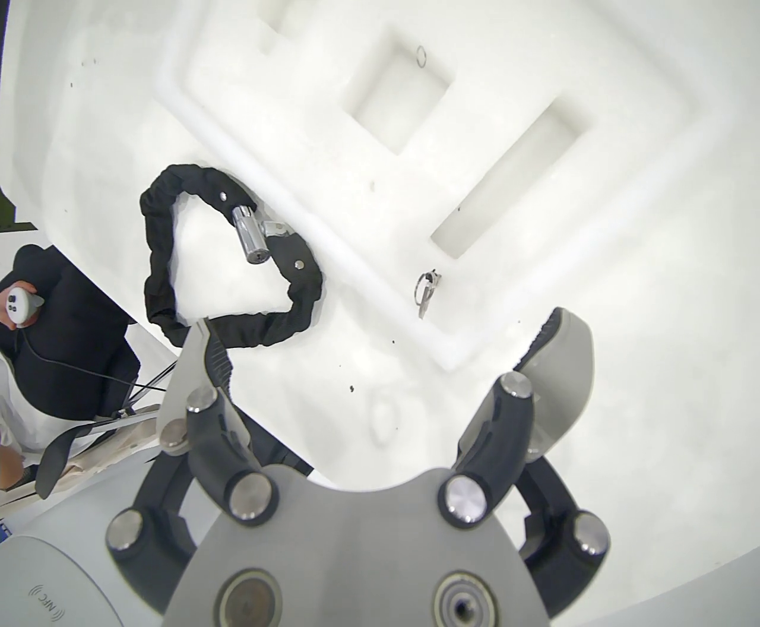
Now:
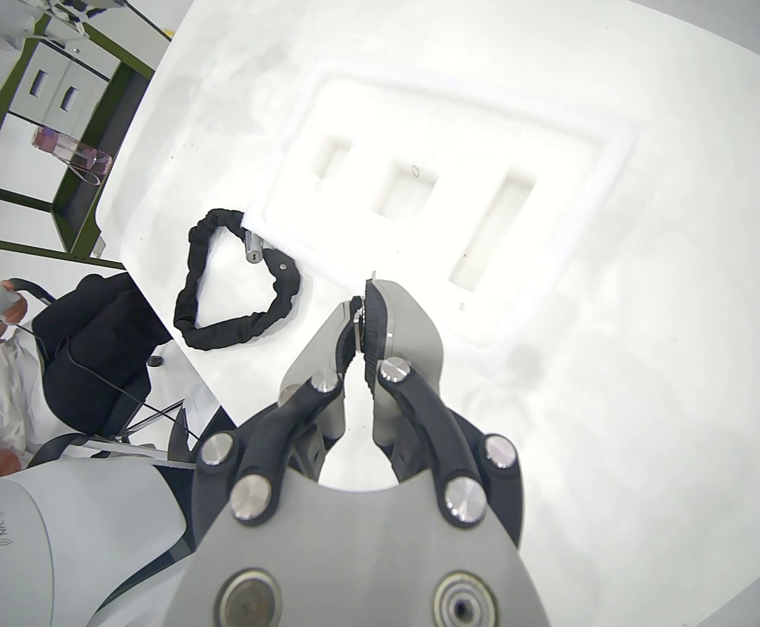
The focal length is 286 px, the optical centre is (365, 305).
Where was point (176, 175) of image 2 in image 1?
[84, 111]
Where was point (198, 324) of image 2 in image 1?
[181, 316]
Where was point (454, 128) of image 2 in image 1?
[559, 23]
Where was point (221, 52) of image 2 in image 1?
out of view
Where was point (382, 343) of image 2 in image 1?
moved
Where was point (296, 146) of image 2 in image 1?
[275, 55]
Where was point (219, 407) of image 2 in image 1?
hidden
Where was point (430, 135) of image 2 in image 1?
[517, 34]
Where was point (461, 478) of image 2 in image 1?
on the gripper
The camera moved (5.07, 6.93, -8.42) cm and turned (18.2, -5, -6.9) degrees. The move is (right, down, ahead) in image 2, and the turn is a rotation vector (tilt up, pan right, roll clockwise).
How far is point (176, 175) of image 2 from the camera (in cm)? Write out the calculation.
Match in image 1: (84, 111)
Lens distortion: too large to triangulate
Depth ≈ 45.6 cm
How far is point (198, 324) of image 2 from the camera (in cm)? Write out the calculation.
Match in image 1: (181, 316)
Lens distortion: small
Without the rotation = (181, 316) rotated by (-18.2, 5, 6.9) degrees = (201, 387)
Parallax in y = 387 − 324 = 63 px
Pixels from centre = 387 − 305 = 82 px
Depth = (focal length × move down − pixels from centre × move ahead) / parallax = (286 × 6.93 − 82 × (-8.42)) / 63 = (1981.98 − (-690.44)) / 63 = 2672.42 / 63 = 42.4 cm
